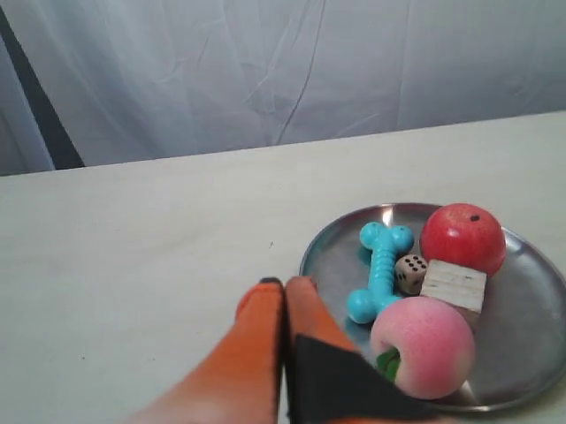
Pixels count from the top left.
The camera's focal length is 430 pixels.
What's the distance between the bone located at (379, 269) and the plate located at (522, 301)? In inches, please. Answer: Just about 5.5 in.
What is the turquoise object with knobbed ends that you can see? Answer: It is a toy bone.
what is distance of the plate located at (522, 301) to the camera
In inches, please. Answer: 17.2 in.
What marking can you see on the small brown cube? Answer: The small brown cube has dark dots on it, like a die.
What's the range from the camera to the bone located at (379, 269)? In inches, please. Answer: Around 17.8 in.
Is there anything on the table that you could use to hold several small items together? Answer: Yes, there is a round grey metal plate on the table.
